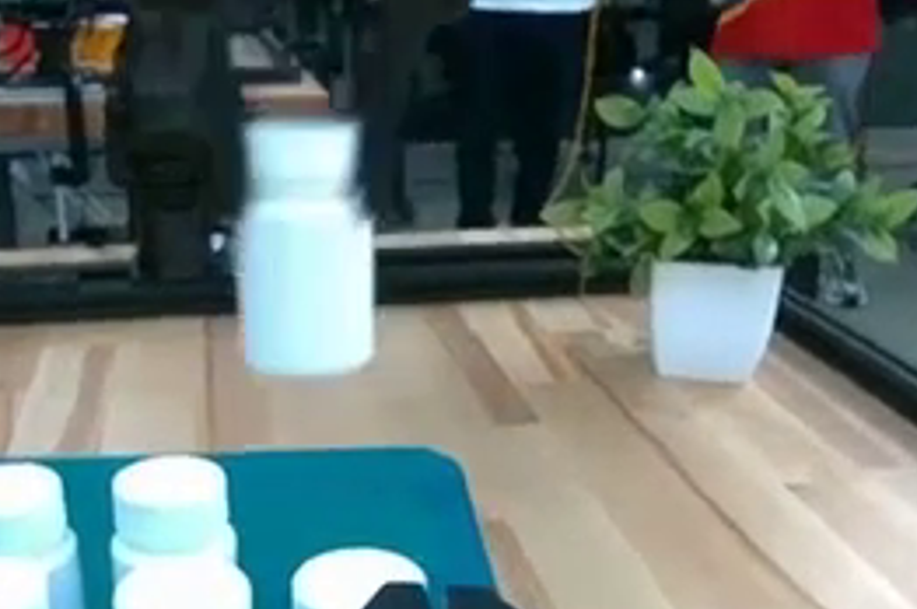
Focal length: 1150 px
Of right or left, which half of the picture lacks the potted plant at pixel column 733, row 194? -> left
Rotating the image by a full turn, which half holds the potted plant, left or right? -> right
